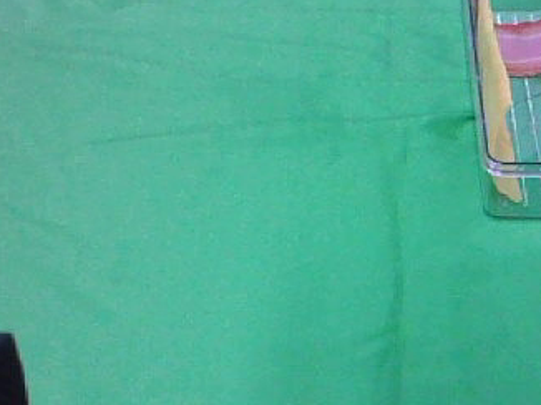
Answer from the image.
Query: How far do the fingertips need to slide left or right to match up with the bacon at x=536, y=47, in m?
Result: 0.123 m right
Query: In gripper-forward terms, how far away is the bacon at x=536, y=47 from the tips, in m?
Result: 0.407 m
